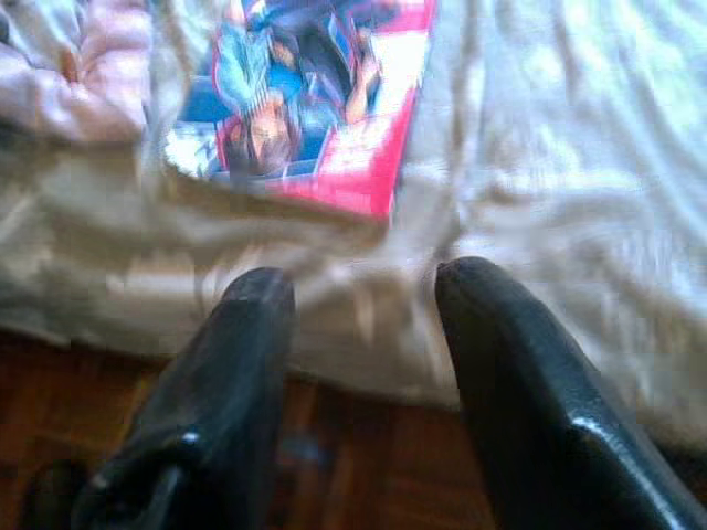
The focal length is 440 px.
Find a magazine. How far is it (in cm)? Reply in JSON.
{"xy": [298, 110], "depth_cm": 30.2}
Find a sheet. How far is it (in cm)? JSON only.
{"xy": [556, 162], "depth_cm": 30.9}
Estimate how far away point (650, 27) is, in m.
0.355
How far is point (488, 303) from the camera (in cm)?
7.5
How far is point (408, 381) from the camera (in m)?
0.350
